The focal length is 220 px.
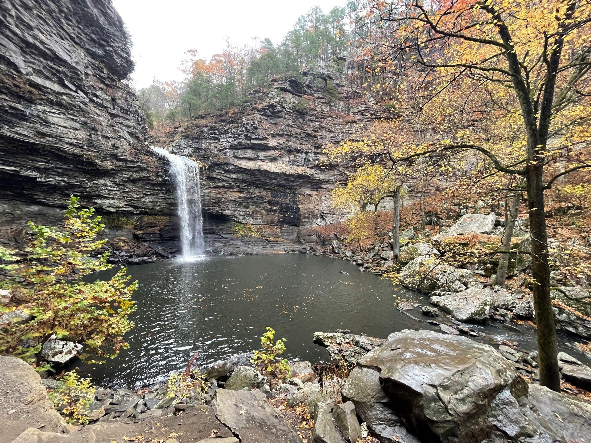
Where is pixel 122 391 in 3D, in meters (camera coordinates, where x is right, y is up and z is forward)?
(-4.27, -4.17, 5.43)

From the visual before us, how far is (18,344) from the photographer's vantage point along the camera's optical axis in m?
4.66

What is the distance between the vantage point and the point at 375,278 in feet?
48.4

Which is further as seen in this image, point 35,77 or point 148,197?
point 148,197

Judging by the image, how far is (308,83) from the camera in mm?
37812

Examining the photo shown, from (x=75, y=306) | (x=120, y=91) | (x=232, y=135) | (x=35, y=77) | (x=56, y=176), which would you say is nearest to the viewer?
(x=75, y=306)

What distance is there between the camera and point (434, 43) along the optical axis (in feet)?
15.9

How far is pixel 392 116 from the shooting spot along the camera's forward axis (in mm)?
26047

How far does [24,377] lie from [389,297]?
11971mm

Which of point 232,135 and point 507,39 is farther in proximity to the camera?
point 232,135

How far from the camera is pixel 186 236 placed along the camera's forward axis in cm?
2777

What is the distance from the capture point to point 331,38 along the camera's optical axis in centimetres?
4072

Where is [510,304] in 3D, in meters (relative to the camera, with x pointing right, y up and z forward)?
(8.54, -3.29, 8.77)

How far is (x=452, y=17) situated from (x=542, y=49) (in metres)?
1.62

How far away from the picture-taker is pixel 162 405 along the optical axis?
456 cm

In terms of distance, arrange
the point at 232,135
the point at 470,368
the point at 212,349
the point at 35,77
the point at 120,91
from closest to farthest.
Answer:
the point at 470,368 < the point at 212,349 < the point at 35,77 < the point at 120,91 < the point at 232,135

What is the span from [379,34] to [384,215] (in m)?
25.1

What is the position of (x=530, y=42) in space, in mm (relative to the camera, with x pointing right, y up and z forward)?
(4011, 3060, 3766)

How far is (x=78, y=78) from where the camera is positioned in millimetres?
17812

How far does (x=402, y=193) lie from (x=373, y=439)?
918 inches

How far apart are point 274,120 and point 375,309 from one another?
31.0 m

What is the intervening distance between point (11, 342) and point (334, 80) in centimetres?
4734

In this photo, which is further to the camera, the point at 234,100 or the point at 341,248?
the point at 234,100
